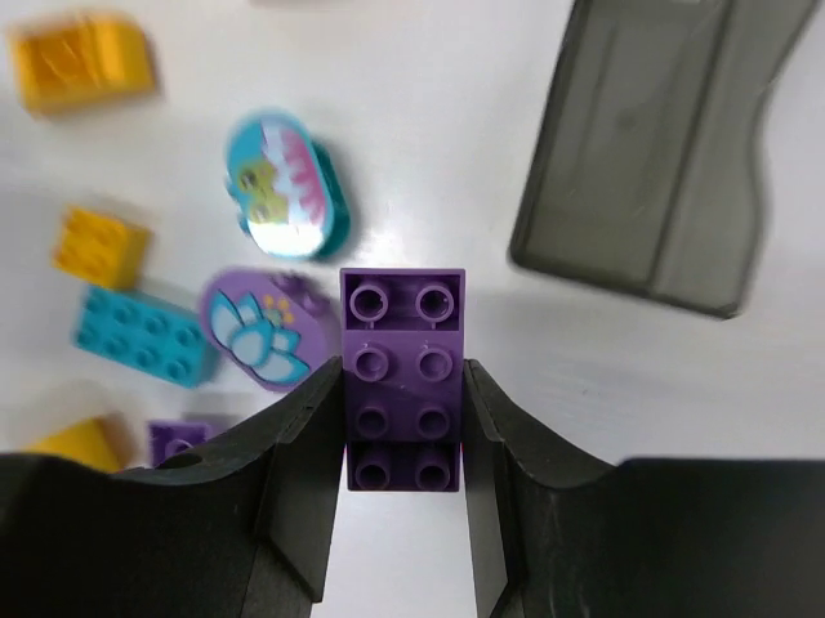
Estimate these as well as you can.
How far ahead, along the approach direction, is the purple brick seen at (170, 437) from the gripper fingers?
~2.2 centimeters
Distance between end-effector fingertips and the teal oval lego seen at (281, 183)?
~10.9 centimeters
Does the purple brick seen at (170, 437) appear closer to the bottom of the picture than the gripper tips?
yes
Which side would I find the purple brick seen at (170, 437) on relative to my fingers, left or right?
left
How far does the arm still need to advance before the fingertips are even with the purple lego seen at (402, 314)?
~0.5 centimeters
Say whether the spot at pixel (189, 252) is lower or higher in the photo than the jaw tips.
higher
